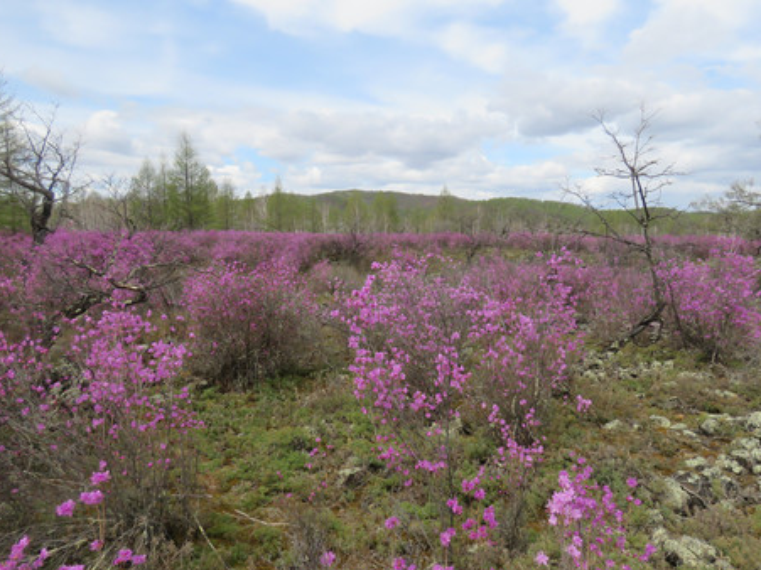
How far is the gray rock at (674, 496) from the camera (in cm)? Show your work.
Edges: (674, 479), (674, 510)
Real size ~ 24.6 cm
Apparent size = 510 - 479 = 31 px
Focal length ~ 410 px
Depth = focal length * real size / apparent size = 410 * 24.6 / 31 = 325.4 cm
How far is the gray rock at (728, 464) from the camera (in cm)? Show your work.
Edges: (716, 459), (744, 472)
Real size ~ 26.1 cm
Apparent size = sqrt((744 - 716)**2 + (472 - 459)**2) = 31 px
Depth = focal length * real size / apparent size = 410 * 26.1 / 31 = 345.2 cm
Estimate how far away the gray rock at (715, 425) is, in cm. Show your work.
Edges: (698, 425), (732, 425)
Real size ~ 34.7 cm
Apparent size = 732 - 698 = 34 px
Depth = focal length * real size / apparent size = 410 * 34.7 / 34 = 418.4 cm
